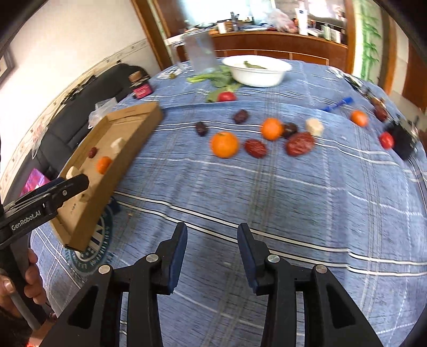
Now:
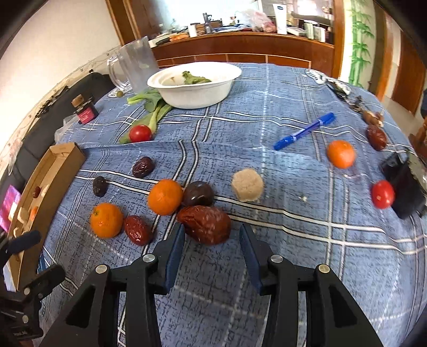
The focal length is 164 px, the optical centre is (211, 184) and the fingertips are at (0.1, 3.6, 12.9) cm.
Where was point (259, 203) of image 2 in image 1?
[321, 137]
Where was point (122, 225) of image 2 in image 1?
[238, 148]
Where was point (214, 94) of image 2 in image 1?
[275, 78]
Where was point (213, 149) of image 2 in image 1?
[289, 108]
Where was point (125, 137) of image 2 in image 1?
[211, 100]
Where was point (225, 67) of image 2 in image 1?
[276, 61]
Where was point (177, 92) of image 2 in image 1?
[249, 73]
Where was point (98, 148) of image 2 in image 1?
[180, 108]
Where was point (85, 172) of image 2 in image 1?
[169, 125]
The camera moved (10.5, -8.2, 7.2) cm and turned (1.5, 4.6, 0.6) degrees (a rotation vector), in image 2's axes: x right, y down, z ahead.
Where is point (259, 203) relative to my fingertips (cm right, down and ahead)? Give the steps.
Match in image 1: (321, 137)
Lens distortion: too large to triangulate
Depth by eye ~ 13.7 cm
Right of the camera ~ 4.2 cm
Down from the camera ~ 1.7 cm
Offset = (right, down, depth) - fingertips = (4.2, 1.7, 13.7) - (0.1, 3.6, 12.9) = (4.1, -1.9, 0.8) cm
Would closing now pinch that exact spot? maybe
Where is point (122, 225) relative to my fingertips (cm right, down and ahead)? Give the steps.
Match in image 1: (238, 148)
Lens distortion: too large to triangulate
Depth by eye ~ 13.9 cm
Right of the camera ~ -8.6 cm
Down from the camera ~ 4.0 cm
Offset = (right, down, depth) - fingertips = (-8.6, 4.0, 13.9) - (0.1, 3.6, 12.9) = (-8.7, 0.4, 1.0) cm
Would closing now pinch that exact spot? no
